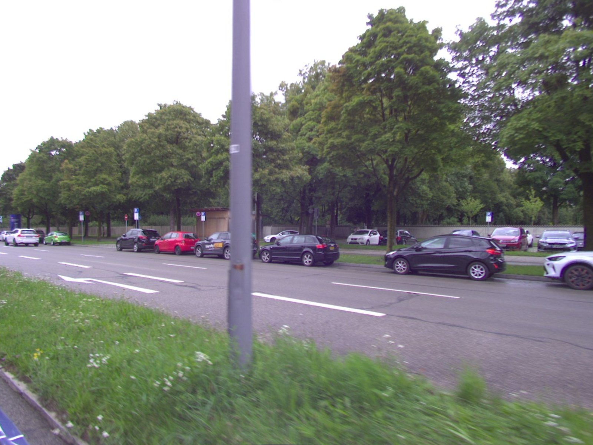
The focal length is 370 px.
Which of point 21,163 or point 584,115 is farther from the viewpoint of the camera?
point 21,163

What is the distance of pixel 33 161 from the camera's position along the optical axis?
4364 cm

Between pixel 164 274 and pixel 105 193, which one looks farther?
pixel 105 193

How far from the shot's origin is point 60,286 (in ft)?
30.0

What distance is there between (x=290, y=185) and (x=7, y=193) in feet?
161

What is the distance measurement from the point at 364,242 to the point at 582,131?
725 inches

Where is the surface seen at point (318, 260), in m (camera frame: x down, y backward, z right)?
(1.62, -16.06, 0.94)

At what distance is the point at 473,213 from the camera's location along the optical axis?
1720 inches

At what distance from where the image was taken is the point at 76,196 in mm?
37513

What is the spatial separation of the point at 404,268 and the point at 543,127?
5.92 meters

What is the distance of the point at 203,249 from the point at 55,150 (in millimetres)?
32324

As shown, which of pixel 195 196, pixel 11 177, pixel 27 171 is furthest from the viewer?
pixel 11 177

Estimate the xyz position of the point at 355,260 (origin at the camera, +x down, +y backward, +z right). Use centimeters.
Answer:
(186, -1868, 293)

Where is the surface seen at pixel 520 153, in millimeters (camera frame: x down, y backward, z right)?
(-2386, -13554, 7973)

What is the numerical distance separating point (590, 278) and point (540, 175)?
4044 centimetres

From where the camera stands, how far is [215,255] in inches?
797

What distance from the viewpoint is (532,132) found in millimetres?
11450

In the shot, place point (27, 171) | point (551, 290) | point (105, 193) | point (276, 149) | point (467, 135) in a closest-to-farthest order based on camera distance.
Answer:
point (551, 290)
point (467, 135)
point (276, 149)
point (105, 193)
point (27, 171)

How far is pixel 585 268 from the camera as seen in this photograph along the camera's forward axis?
10.5 m

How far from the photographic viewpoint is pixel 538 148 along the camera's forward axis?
1365cm

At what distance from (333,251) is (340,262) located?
184 cm

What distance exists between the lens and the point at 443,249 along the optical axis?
12.9 m
